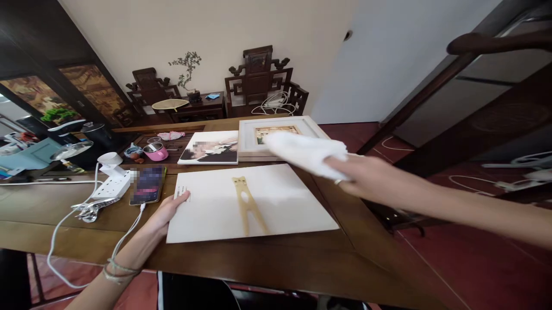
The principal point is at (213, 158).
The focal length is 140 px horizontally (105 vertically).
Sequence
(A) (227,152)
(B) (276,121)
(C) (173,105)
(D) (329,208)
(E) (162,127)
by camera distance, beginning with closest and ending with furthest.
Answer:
(D) (329,208)
(A) (227,152)
(B) (276,121)
(E) (162,127)
(C) (173,105)

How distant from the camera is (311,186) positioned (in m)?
0.345

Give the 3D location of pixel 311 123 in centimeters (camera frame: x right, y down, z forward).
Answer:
(33.8, -15.8, 47.4)

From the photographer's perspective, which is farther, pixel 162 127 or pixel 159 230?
pixel 162 127

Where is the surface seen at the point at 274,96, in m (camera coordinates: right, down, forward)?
(0.565, -0.752, 1.270)

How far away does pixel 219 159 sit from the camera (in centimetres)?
45.3

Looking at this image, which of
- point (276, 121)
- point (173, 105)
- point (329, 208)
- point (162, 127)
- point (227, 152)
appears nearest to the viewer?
point (329, 208)

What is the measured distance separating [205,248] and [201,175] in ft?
0.638

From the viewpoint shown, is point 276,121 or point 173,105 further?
point 173,105

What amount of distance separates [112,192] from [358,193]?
0.542 meters

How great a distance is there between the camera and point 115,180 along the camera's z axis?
441mm

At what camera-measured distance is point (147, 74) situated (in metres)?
1.304

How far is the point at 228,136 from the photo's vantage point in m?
0.565

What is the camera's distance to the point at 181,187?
0.342 meters

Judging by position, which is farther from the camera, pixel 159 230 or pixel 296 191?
pixel 296 191

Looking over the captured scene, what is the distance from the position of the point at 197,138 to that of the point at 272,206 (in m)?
0.428

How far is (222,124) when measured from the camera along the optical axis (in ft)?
2.330

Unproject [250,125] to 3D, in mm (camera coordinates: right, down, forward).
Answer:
(144, -167, 531)

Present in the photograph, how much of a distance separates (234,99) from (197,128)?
958mm

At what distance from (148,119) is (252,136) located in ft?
5.295

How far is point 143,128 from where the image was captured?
2.732 ft

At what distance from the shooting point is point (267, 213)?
26.4 centimetres

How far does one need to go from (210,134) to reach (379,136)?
746 millimetres
